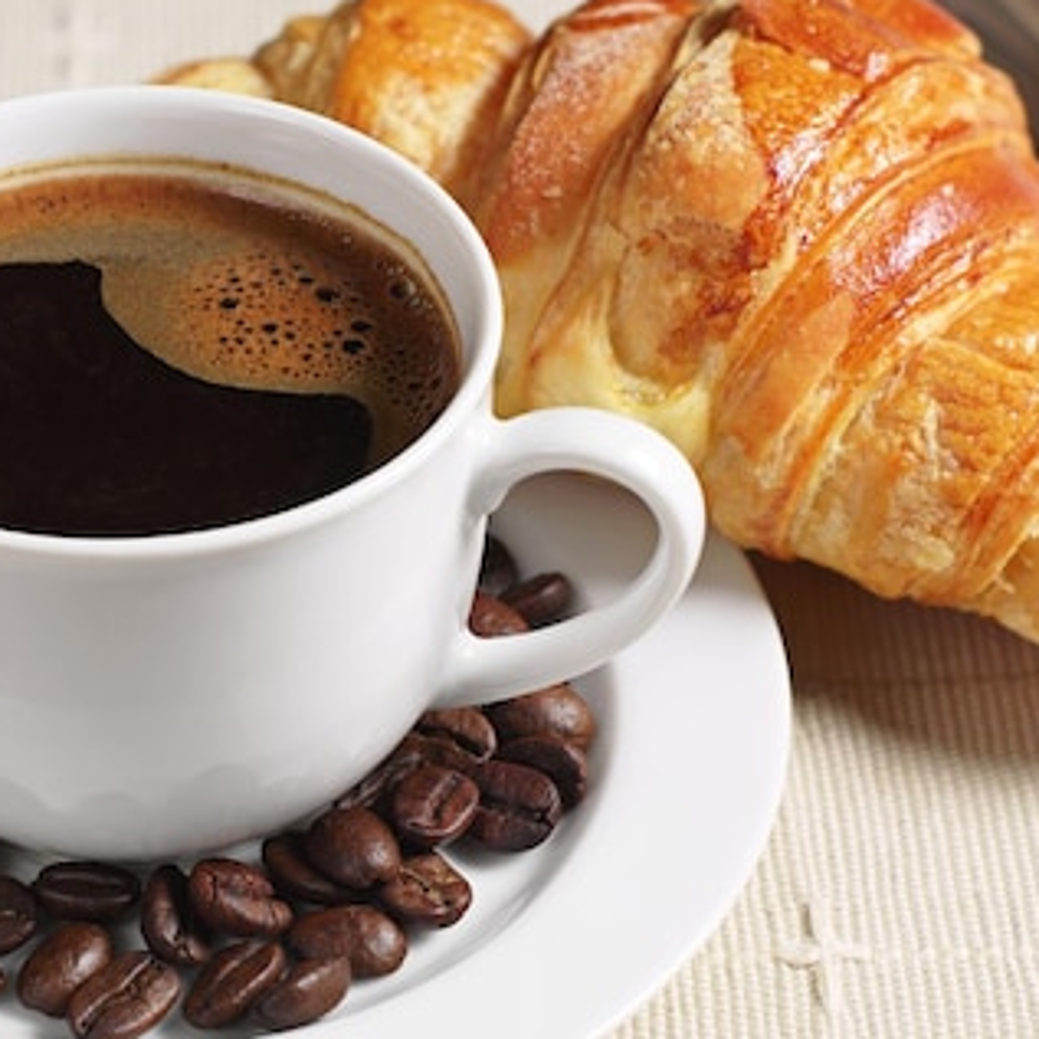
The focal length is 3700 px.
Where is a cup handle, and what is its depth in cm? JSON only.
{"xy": [621, 611], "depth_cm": 40.8}
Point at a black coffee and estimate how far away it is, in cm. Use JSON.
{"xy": [126, 352], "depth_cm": 41.2}
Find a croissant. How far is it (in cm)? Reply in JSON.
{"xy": [857, 316], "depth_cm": 44.9}
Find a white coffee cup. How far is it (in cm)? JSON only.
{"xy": [185, 614], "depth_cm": 37.8}
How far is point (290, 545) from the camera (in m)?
0.376
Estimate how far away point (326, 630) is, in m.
0.389
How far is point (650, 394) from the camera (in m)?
0.458
